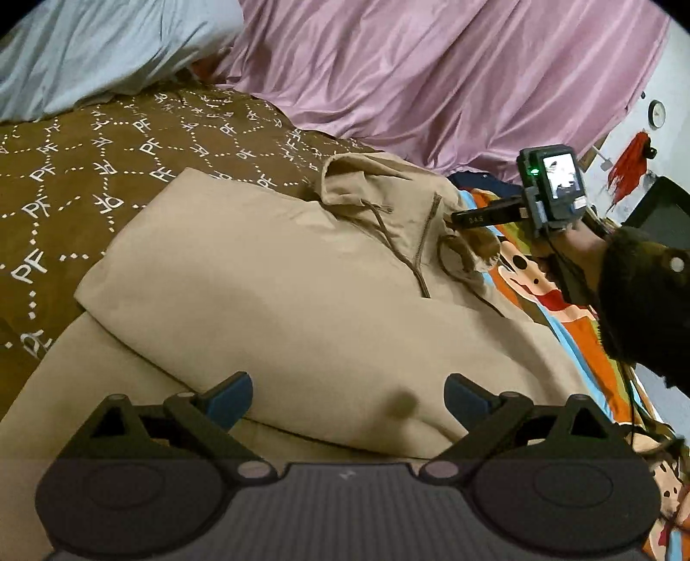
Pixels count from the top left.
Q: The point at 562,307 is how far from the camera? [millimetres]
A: 617 millimetres
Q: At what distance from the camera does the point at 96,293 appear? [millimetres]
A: 132 millimetres
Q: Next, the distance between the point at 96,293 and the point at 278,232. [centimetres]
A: 17.9 centimetres
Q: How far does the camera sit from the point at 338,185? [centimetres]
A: 37.3 centimetres
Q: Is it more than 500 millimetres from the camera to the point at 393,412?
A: no
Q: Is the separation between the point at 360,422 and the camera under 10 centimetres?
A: no
